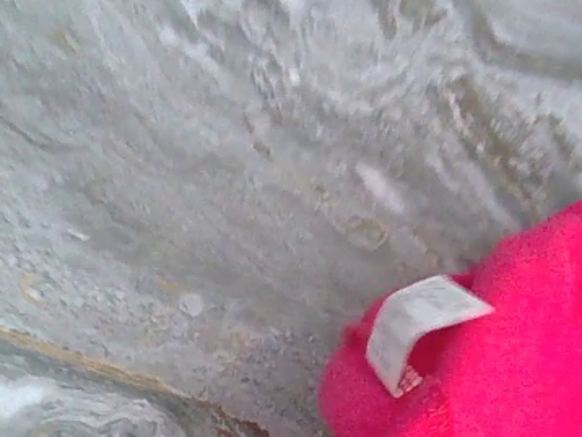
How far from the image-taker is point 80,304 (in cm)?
25.8

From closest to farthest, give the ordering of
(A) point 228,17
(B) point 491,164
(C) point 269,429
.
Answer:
(C) point 269,429 → (A) point 228,17 → (B) point 491,164

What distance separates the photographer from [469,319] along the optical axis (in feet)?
0.636

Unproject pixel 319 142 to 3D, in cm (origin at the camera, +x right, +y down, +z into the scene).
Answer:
(1.5, -3.7, 32.1)

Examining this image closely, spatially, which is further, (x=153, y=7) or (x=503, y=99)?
(x=503, y=99)

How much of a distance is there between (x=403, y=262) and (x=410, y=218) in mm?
25

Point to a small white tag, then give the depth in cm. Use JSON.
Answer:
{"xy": [416, 324], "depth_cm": 19.4}

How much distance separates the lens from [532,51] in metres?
0.398

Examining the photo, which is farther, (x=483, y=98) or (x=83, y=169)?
(x=483, y=98)

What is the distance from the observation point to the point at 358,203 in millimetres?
318

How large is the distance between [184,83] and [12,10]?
76mm

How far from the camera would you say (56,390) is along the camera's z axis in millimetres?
245

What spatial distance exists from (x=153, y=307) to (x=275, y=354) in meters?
0.056

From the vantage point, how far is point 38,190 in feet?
0.874

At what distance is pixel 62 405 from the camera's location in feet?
0.800

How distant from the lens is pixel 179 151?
0.293 m

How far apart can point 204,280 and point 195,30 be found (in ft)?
0.400

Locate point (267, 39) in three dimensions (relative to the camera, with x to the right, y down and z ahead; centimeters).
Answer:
(-1.1, -8.8, 32.9)
